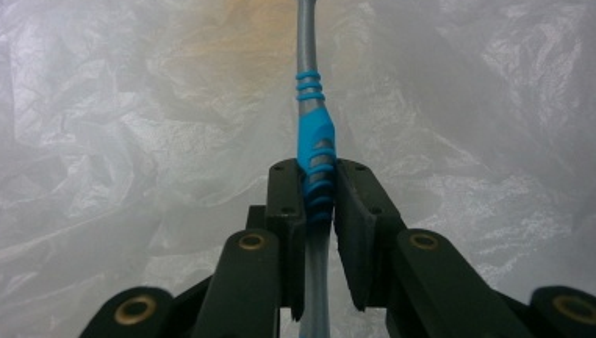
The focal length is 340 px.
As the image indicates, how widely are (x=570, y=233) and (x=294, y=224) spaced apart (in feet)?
0.46

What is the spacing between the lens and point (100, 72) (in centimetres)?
18.6

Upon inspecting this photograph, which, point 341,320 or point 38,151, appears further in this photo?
point 38,151

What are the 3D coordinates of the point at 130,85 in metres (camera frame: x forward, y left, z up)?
(0.180, 0.090, 0.045)

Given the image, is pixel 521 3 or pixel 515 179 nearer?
pixel 515 179

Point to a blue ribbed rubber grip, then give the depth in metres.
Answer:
[315, 144], 0.098 metres

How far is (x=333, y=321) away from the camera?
0.14 meters

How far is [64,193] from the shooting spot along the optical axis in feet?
0.53

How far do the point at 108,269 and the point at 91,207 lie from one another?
31mm

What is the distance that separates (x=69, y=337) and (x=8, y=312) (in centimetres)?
3.2

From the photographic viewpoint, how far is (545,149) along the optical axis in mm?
161

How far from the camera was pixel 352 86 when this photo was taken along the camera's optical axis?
17.5cm

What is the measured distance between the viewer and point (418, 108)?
0.17m

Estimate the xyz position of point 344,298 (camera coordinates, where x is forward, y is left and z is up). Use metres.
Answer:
(0.142, -0.019, -0.054)

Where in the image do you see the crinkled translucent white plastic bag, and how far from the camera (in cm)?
(114, 133), 17.0 cm

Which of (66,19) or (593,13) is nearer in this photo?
(593,13)

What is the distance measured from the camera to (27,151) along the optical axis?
0.563ft

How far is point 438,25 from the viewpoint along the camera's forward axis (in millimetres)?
183

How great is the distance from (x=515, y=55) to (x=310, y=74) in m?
0.13
